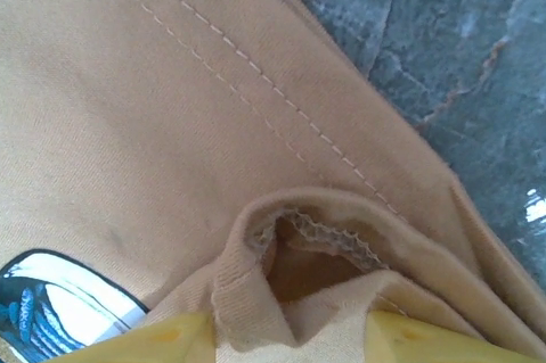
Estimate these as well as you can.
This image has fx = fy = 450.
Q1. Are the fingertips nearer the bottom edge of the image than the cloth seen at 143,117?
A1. Yes

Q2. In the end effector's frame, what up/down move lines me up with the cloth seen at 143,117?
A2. Up by 43 millimetres

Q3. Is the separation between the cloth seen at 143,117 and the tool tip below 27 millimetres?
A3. No

